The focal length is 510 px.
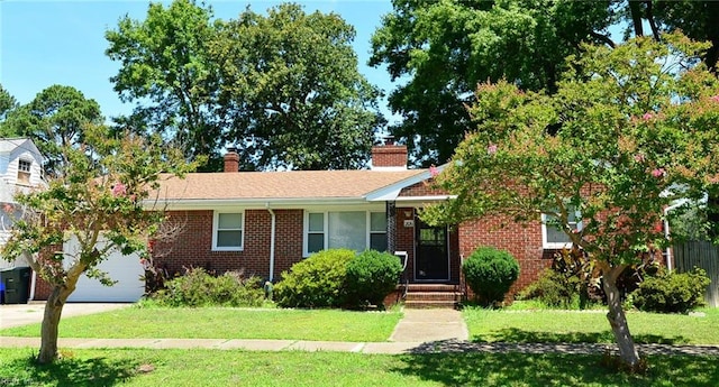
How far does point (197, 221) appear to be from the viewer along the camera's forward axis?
16719 millimetres

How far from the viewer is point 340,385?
621 centimetres

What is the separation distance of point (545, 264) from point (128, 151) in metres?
11.2

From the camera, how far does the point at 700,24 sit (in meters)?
20.0

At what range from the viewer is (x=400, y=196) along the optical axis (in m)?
14.9

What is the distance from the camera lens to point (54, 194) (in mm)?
6797

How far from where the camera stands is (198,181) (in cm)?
1931

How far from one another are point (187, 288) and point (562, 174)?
11109 millimetres

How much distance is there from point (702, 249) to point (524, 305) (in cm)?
520

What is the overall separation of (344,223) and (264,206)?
2.60 meters

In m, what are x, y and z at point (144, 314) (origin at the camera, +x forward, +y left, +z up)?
(12.50, 5.25, -2.96)

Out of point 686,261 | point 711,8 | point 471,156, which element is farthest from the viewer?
point 711,8

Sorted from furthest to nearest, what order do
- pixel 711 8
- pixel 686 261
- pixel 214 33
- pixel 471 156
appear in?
pixel 214 33 > pixel 711 8 > pixel 686 261 > pixel 471 156

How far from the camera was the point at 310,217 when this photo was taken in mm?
16625

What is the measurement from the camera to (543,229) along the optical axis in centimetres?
1445

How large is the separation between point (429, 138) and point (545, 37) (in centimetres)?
1066

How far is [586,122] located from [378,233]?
993 centimetres

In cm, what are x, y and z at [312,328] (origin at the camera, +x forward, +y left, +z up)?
(1035, 94, -273)

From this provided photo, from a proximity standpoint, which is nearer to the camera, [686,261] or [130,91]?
[686,261]

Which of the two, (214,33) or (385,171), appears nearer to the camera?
(385,171)

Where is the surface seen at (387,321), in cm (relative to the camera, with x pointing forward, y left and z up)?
(1136, -61, -284)

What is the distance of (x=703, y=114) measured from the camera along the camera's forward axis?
6.10m

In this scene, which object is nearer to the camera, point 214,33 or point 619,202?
point 619,202
